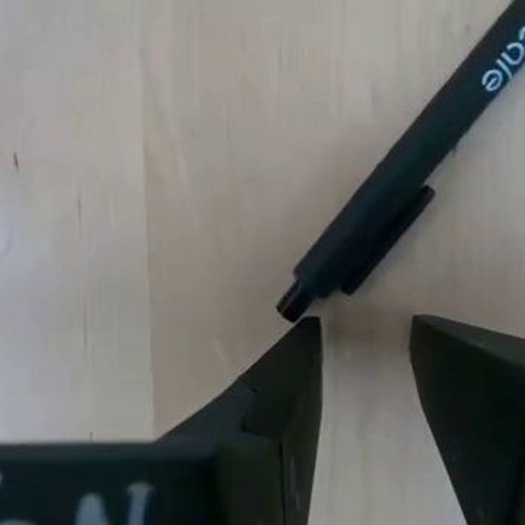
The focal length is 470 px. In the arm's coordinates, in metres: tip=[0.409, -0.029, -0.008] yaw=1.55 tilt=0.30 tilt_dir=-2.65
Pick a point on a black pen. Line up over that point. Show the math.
Black pen: at (390, 201)
Spot straight below the gripper: (375, 340)
Offset right in the picture ≈ 0.003 m
Offset up in the picture ≈ 0.031 m
Picture right, in the arm's axes = (cos(yaw), sin(yaw)) = (cos(1.55), sin(1.55)) = (0.021, 1.000)
Picture up, in the arm's axes = (-sin(yaw), cos(yaw)) = (-1.000, 0.021)
Move = offset right * picture right + offset up * picture up = 0.003 * (0.021, 1.000) + 0.031 * (-1.000, 0.021) = (-0.031, 0.004) m
New position = tip + move = (0.409, -0.029) + (-0.031, 0.004) = (0.378, -0.025) m
Distance to move = sqrt((-0.031)^2 + 0.004^2) = 0.031 m
Lined up before the move (within 0.02 m)? 0.031 >= 0.02, so no
